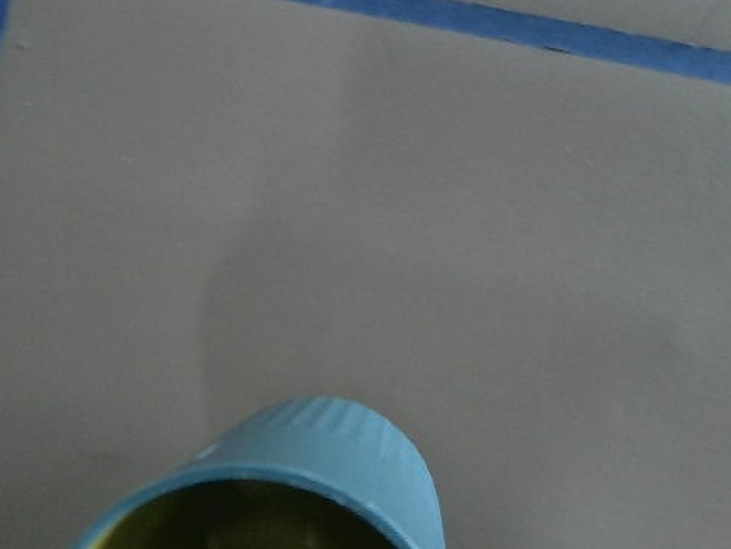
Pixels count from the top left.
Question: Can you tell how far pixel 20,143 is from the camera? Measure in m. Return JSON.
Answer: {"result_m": 0.251}

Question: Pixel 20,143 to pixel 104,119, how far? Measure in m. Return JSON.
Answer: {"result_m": 0.031}

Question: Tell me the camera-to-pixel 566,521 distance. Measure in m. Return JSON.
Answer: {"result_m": 0.240}

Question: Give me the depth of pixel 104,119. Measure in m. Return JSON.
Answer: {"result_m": 0.247}

